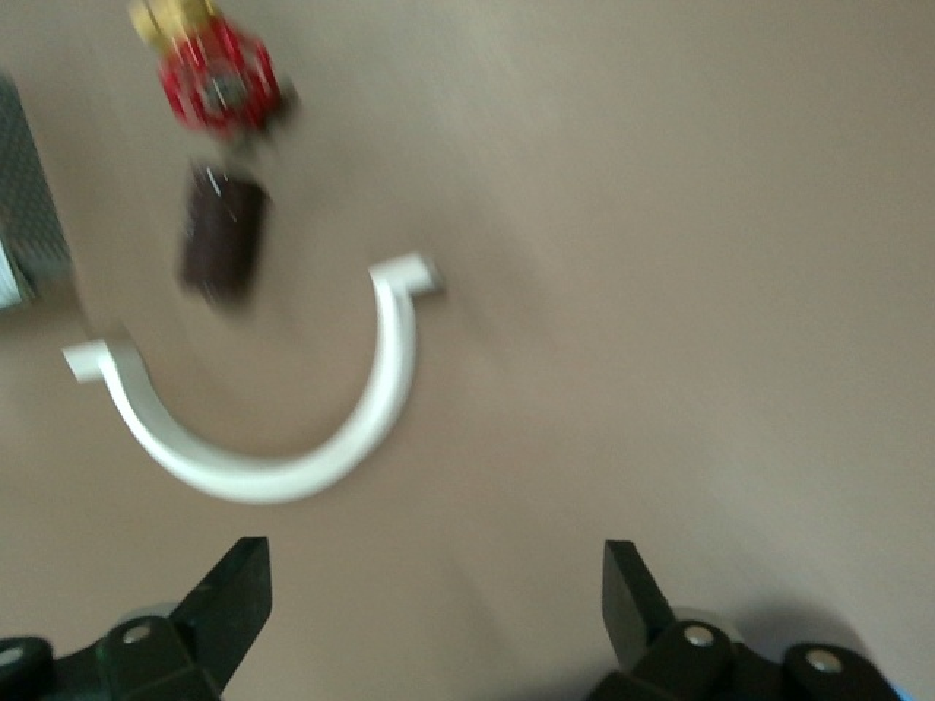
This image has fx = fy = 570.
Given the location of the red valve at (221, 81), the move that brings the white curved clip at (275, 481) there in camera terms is 1 cm left, 19 cm up and 3 cm back.
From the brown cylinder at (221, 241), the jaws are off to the right as seen in the photo.
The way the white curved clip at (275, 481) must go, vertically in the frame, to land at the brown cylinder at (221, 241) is up.
